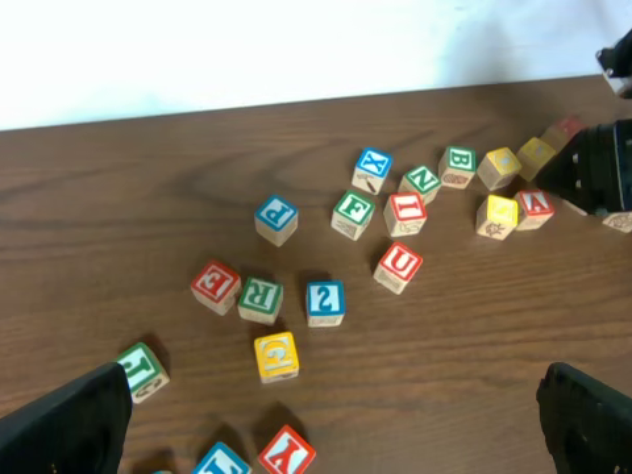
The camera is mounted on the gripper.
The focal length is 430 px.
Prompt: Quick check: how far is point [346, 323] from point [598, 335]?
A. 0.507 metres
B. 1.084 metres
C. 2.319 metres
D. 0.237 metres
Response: D

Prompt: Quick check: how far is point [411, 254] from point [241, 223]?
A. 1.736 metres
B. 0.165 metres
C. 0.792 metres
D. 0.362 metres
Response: B

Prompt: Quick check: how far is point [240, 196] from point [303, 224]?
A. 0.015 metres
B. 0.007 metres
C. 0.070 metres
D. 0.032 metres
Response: C

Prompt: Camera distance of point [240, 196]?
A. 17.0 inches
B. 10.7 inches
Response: A

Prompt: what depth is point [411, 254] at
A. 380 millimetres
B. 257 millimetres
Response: A

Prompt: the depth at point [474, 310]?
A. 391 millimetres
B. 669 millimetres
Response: A

